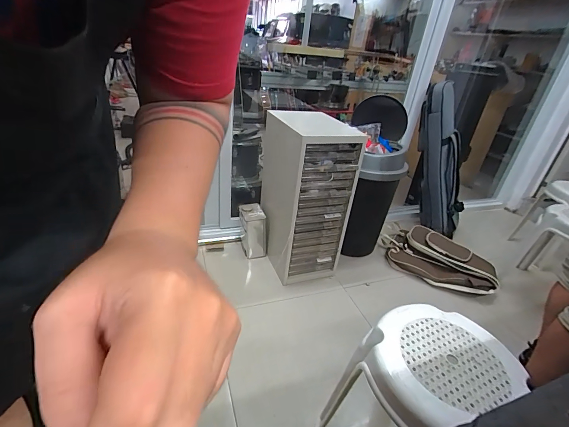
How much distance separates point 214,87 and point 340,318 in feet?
3.80

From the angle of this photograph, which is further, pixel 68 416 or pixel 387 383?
pixel 387 383

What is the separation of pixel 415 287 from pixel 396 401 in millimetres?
1056

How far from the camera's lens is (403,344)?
659 mm

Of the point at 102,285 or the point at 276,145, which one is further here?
the point at 276,145

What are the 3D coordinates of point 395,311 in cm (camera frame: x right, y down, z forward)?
(27.6, 24.2, 74.5)

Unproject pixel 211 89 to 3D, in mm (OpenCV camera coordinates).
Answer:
(-79, -136, 329)

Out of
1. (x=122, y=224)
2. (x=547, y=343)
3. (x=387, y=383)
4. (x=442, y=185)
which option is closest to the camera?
(x=122, y=224)

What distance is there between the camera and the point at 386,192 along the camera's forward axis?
154.5cm

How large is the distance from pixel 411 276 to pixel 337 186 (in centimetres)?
70.1

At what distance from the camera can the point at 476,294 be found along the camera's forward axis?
1406mm

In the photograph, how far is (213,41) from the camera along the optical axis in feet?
0.98

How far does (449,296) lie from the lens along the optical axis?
1.46 m

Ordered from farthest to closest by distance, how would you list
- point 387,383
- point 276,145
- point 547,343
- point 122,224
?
1. point 276,145
2. point 547,343
3. point 387,383
4. point 122,224

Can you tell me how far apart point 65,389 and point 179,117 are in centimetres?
25.5

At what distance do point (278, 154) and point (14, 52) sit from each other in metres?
1.23

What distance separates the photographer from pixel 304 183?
48.23 inches

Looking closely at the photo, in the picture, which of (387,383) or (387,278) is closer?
(387,383)

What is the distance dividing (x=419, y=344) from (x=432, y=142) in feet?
4.36

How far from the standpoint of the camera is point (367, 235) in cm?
161.2

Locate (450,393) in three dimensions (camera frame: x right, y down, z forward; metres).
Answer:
(0.314, 0.341, 0.569)

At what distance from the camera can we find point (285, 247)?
4.262 feet

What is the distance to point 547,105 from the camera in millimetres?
2138
